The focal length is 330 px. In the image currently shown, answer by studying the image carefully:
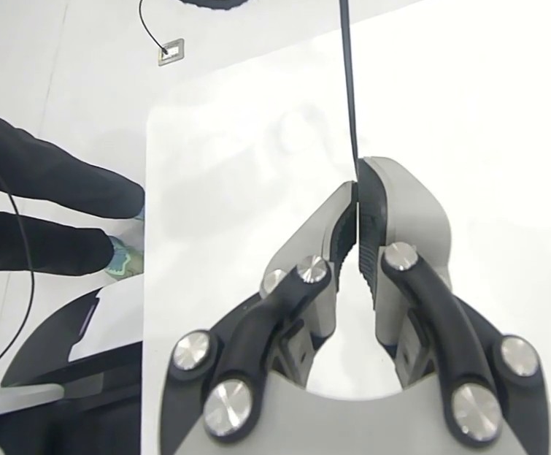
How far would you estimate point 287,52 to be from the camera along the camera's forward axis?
0.407 metres

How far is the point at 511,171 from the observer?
27.0 centimetres

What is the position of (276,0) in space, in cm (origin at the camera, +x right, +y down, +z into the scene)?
(0.1, -102.9, 137.7)

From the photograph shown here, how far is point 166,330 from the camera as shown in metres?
0.379

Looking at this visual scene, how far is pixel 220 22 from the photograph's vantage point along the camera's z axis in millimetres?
1472

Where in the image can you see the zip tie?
(344,35)

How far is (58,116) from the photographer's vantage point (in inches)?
66.91

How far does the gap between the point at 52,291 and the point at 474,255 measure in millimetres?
1523

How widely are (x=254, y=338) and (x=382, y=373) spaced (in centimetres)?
25.6

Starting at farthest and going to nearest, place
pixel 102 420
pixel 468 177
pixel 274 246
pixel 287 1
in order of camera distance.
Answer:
pixel 287 1, pixel 102 420, pixel 274 246, pixel 468 177

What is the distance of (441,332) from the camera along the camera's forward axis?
0.066 meters

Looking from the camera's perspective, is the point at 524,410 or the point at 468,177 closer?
the point at 524,410

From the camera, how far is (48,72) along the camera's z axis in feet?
5.933

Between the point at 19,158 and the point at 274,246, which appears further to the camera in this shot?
the point at 19,158

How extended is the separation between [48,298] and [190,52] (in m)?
1.096

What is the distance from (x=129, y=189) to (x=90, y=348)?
0.542 meters

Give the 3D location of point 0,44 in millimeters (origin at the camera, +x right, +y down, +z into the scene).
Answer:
(-1419, -997, 2011)

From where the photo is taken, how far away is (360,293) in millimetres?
309
